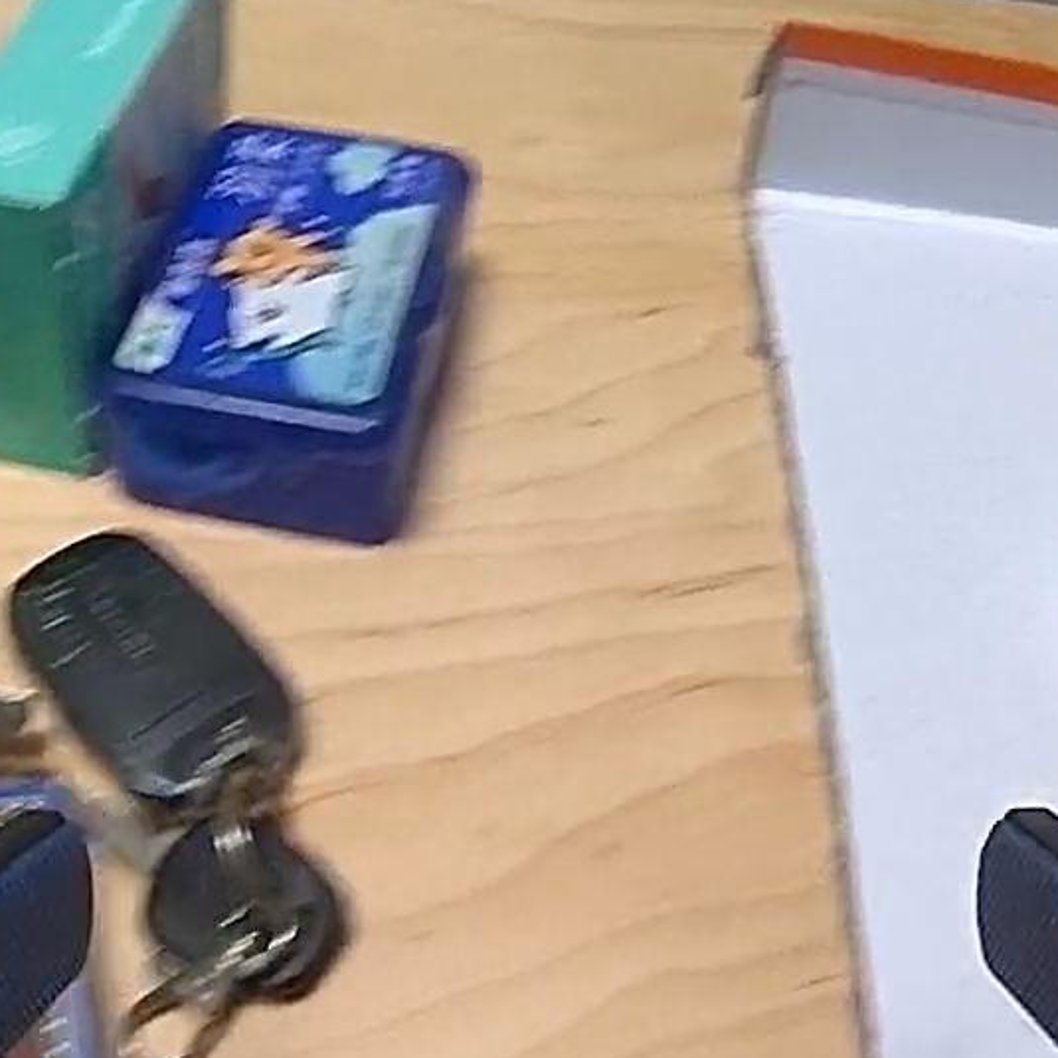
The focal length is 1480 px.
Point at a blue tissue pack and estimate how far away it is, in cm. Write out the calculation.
Pixel: (275, 358)
Edges: (139, 300), (443, 353)
Apparent span = √((443 − 139)² + (353 − 300)²) = 309 px
True span ≈ 5.9 cm
Distance = focal length × true span / apparent span = 1480 × 5.9 / 309 = 28.3 cm
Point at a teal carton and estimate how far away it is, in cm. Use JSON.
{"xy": [46, 188], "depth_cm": 23.2}
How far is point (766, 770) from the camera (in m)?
0.259
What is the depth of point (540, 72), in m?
0.395
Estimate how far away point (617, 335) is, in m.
0.329
